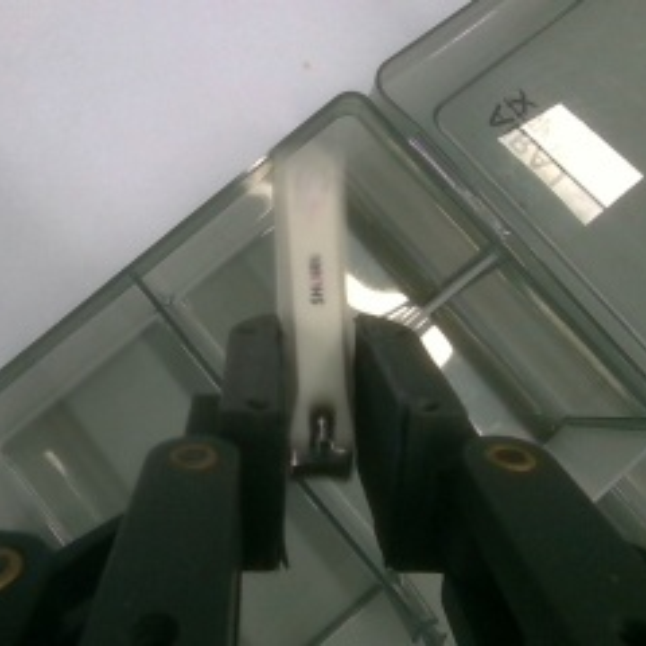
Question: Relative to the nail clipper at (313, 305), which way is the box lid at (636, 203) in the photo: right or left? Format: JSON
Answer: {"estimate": "right"}

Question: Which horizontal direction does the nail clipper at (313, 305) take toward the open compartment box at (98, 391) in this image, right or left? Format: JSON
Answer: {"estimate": "left"}

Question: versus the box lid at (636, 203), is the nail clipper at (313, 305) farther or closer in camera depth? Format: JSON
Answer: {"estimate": "closer"}

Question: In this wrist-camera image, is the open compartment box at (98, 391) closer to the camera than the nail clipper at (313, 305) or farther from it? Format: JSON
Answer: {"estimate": "farther"}

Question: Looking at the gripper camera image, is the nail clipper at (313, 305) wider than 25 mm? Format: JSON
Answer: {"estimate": false}

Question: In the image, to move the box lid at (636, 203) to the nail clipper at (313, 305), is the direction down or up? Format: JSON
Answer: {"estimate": "down"}

